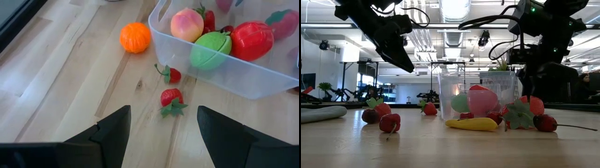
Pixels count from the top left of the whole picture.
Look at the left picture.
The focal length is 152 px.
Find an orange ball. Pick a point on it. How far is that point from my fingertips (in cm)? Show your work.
Where the fingertips would meet: at (165, 112), depth: about 11.0 cm
Orange ball: at (135, 37), depth: about 24.2 cm
Forward = object depth - fingertip depth = 24.2 - 11.0 = 13.2 cm
Right of the fingertips: about -3.5 cm
Down from the fingertips: about -9.6 cm
Distance = sqrt(forward^2 + right^2 + down^2) = sqrt(13.2^2 + (-3.5)^2 + (-9.6)^2) = 16.7 cm
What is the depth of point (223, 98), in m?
0.227
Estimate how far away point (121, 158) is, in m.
0.086
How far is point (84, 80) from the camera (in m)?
0.252
